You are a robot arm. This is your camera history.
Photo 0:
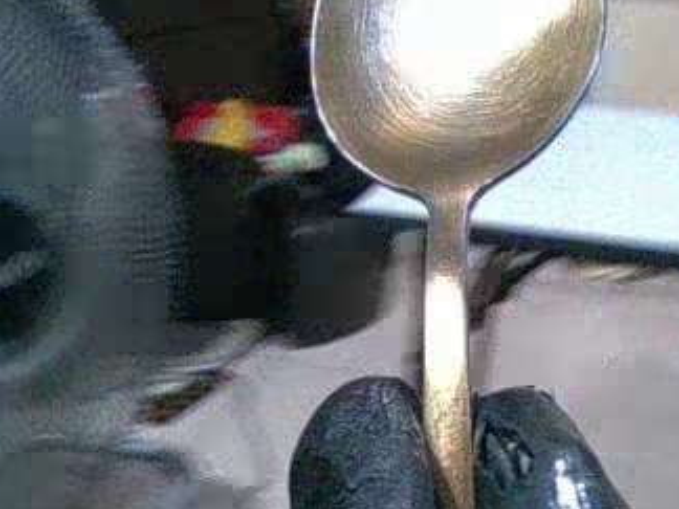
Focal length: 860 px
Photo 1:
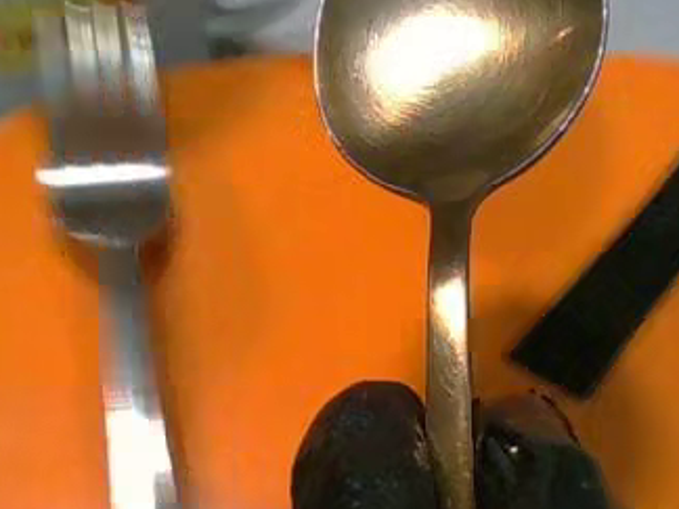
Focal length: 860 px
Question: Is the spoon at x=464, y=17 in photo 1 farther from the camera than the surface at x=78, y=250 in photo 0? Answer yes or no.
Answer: no

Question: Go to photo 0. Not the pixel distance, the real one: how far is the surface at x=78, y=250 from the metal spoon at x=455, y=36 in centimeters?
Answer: 51.4 cm

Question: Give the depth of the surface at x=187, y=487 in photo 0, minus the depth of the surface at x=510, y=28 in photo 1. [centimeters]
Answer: 64.0 cm

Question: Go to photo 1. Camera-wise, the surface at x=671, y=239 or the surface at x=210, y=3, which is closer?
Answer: the surface at x=671, y=239

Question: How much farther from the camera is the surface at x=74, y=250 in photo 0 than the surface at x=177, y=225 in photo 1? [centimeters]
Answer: 41.2 cm

